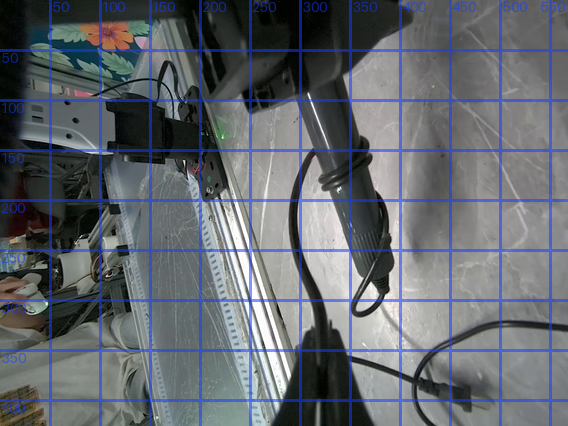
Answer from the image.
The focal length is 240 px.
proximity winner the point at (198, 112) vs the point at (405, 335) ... the point at (405, 335)
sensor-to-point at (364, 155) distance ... 16 centimeters
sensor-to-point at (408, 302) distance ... 24 centimeters
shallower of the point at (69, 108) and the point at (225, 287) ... the point at (69, 108)
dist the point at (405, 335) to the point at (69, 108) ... 45 centimeters
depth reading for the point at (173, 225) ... 57 centimeters
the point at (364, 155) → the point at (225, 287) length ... 37 centimeters
